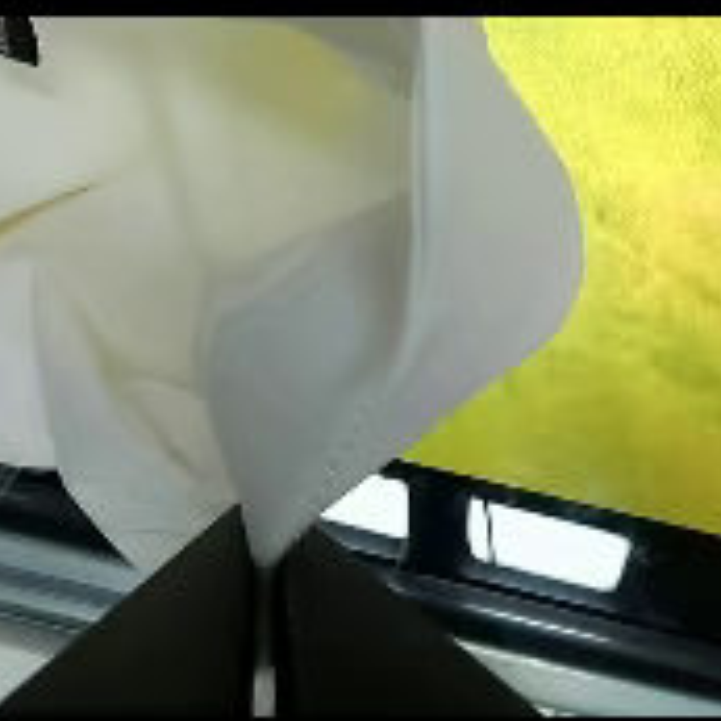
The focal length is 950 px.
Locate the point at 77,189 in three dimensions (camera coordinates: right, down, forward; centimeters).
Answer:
(-8.6, -5.2, 28.6)

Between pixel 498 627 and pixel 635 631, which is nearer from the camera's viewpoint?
pixel 498 627

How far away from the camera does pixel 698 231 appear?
284 millimetres

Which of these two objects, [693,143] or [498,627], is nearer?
[498,627]

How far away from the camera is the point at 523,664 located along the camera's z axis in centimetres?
16.2

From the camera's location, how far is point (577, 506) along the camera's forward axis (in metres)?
0.32

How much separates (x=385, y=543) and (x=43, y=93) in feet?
0.59

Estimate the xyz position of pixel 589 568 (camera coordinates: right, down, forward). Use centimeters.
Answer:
(7.7, 7.0, 32.8)

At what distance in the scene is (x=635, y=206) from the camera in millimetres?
282

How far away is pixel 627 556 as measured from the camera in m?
0.33

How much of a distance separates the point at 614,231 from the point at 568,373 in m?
0.04

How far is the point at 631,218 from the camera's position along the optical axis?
0.28 m

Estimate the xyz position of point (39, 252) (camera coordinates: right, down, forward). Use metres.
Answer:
(-0.100, -0.034, 0.294)

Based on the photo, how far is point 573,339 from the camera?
297 millimetres

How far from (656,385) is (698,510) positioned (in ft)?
0.15

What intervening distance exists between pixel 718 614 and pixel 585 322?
4.56 inches

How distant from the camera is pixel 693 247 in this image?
0.29m

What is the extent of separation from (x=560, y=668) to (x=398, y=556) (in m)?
0.18

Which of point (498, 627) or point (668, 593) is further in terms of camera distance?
point (668, 593)

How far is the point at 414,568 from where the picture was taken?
0.33 meters

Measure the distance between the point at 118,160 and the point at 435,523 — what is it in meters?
0.16
